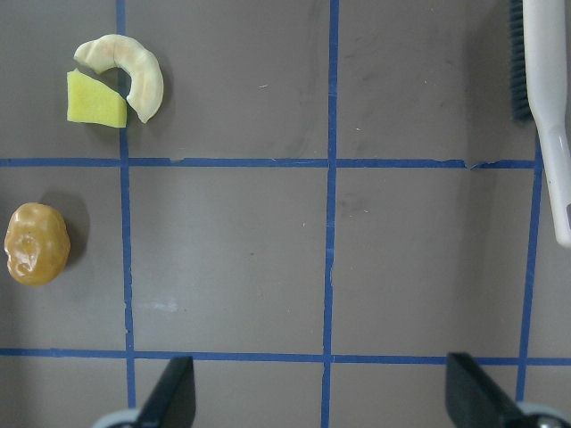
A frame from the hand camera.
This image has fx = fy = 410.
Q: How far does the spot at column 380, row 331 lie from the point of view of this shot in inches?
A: 19.7 inches
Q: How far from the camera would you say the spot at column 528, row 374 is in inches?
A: 19.7 inches
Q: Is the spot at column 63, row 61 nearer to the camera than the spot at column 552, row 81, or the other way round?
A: the spot at column 552, row 81
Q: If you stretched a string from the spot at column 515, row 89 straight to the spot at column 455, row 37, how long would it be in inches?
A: 3.4 inches
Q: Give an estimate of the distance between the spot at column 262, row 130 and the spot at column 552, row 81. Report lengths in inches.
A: 11.9 inches
